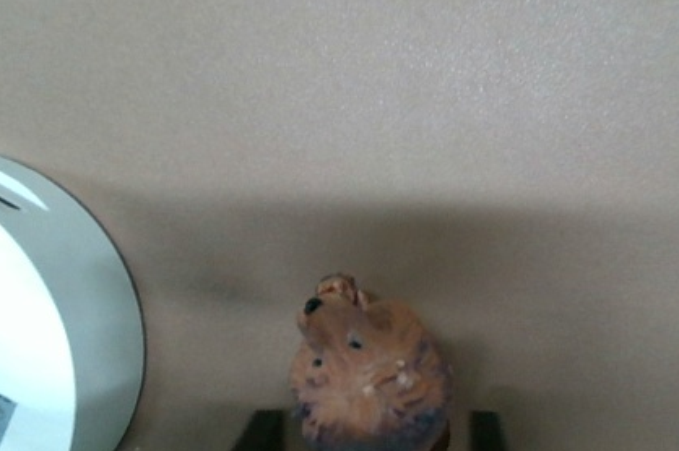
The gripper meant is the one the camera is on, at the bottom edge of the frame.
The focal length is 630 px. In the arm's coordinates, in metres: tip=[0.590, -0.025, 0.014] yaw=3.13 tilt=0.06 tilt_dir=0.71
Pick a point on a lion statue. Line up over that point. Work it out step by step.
Lion statue: at (369, 372)
Going straight down, the gripper lands at: (374, 445)
Offset right in the picture ~ 0.005 m
Offset up in the picture ~ 0.037 m
Picture right, in the arm's axes = (cos(yaw), sin(yaw)) = (cos(3.13), sin(3.13)) = (-1.000, 0.012)
Picture up, in the arm's axes = (-sin(yaw), cos(yaw)) = (-0.012, -1.000)
Move = offset right * picture right + offset up * picture up = 0.005 * (-1.000, 0.012) + 0.037 * (-0.012, -1.000) = (-0.005, -0.037) m
New position = tip + move = (0.590, -0.025) + (-0.005, -0.037) = (0.585, -0.062) m
Distance to move = sqrt((-0.005)**2 + (-0.037)**2) = 0.037 m
Lined up already (within 0.02 m)? 0.037 >= 0.02, so no
